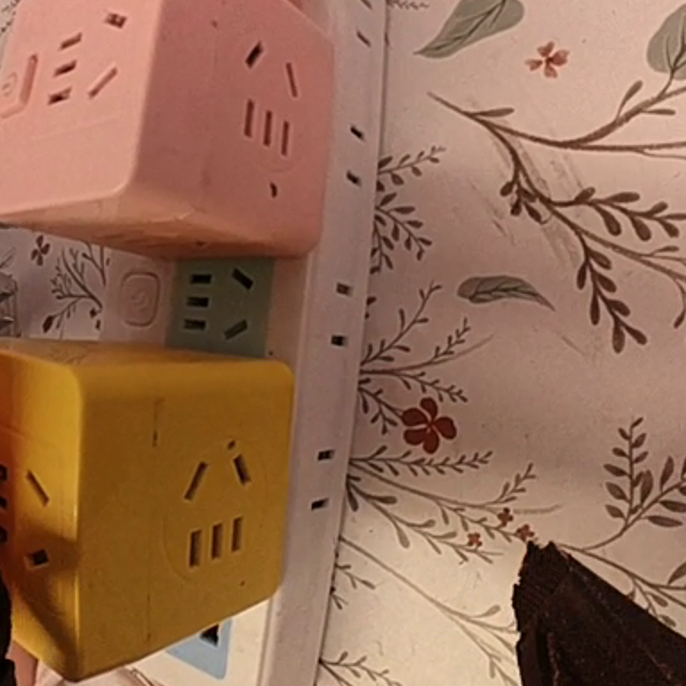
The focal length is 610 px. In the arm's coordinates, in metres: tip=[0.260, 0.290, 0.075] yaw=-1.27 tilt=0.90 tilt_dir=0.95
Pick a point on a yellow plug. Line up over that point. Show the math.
Yellow plug: at (135, 461)
Going straight down, the gripper lands at: (421, 530)
Gap right in the picture ≈ -0.017 m
Gap up in the picture ≈ 0.023 m
Picture right, in the arm's axes = (cos(yaw), sin(yaw)) = (cos(-1.27), sin(-1.27)) = (0.296, -0.955)
Picture up, in the arm's axes = (-sin(yaw), cos(yaw)) = (0.955, 0.296)
Move = gap right · picture right + gap up · picture up = -0.017 · (0.296, -0.955) + 0.023 · (0.955, 0.296) = (0.017, 0.023) m
Goal = tip + move = (0.260, 0.290) + (0.017, 0.023) = (0.277, 0.313) m
Distance to move = √(0.017² + 0.023²) = 0.029 m
Lined up before the move (within 0.02 m)? 0.029 ≥ 0.02, so no
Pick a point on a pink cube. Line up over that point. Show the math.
Pink cube: at (163, 115)
Going straight down, the gripper lands at: (421, 530)
Gap right in the picture ≈ -0.006 m
Gap up in the picture ≈ 0.081 m
Picture right, in the arm's axes = (cos(yaw), sin(yaw)) = (cos(-1.27), sin(-1.27)) = (0.296, -0.955)
Picture up, in the arm's axes = (-sin(yaw), cos(yaw)) = (0.955, 0.296)
Move = gap right · picture right + gap up · picture up = -0.006 · (0.296, -0.955) + 0.081 · (0.955, 0.296) = (0.076, 0.030) m
Goal = tip + move = (0.260, 0.290) + (0.076, 0.030) = (0.336, 0.320) m
Distance to move = √(0.076² + 0.030²) = 0.082 m
Lined up before the move (within 0.02 m)? 0.082 ≥ 0.02, so no
